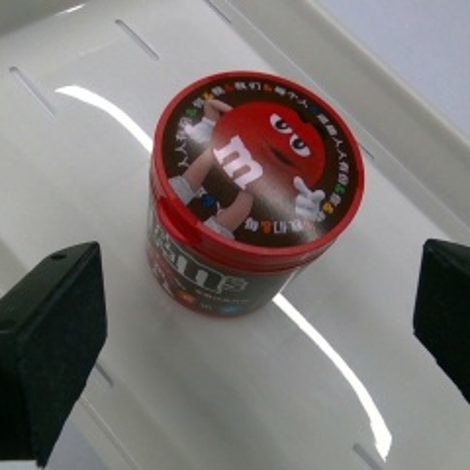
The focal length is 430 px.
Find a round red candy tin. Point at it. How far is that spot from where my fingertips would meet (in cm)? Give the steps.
Where the fingertips would meet: pixel (257, 267), depth ≈ 11.2 cm
Round red candy tin: pixel (257, 165), depth ≈ 12.2 cm
Forward = object depth - fingertip depth = 12.2 - 11.2 = 1.0 cm
Right of the fingertips ≈ 0.1 cm
Down from the fingertips ≈ -2.8 cm
Total distance = sqrt(forward^2 + right^2 + down^2) = sqrt(1.0^2 + 0.1^2 + (-2.8)^2) = 3.0 cm
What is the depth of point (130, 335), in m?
0.17
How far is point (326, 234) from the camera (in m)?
0.12
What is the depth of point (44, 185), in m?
0.19
